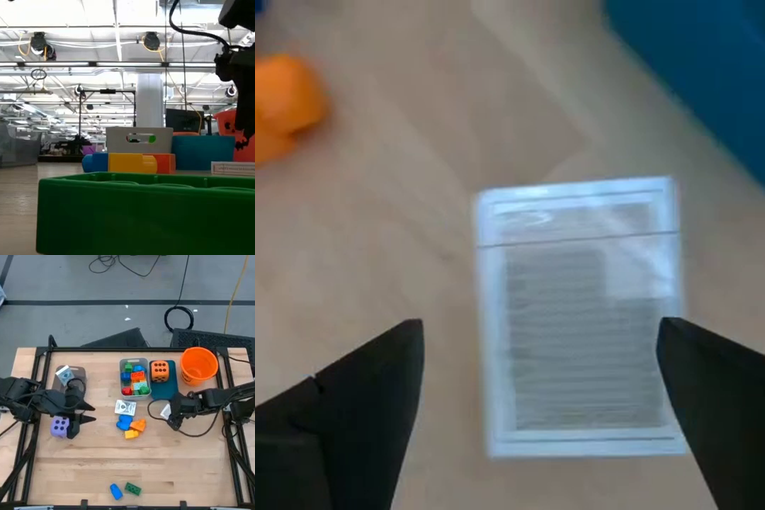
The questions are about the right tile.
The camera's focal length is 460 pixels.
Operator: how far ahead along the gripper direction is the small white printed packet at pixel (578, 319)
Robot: about 0.05 meters
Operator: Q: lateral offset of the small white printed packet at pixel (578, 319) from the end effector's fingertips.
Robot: right: 0.02 meters
